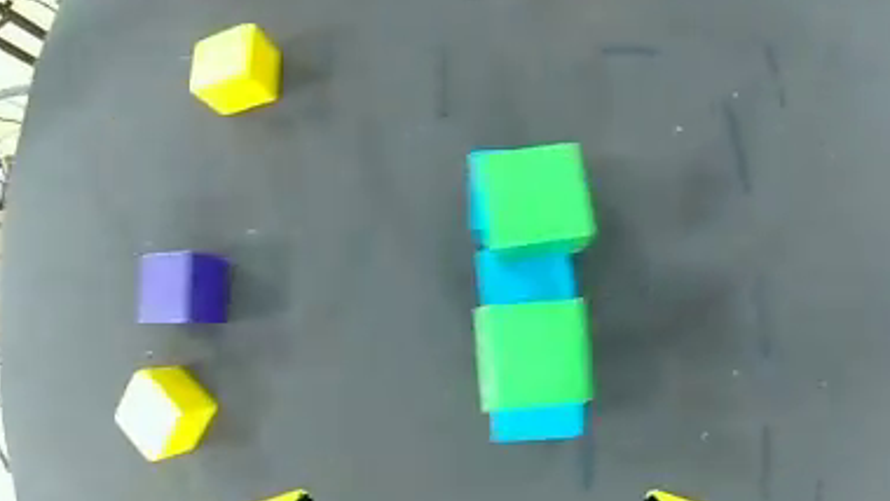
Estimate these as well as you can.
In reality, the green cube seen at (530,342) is 3 cm wide.
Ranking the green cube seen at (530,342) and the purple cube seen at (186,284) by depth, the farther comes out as the purple cube.
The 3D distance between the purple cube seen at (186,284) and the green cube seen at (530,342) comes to 14 cm.
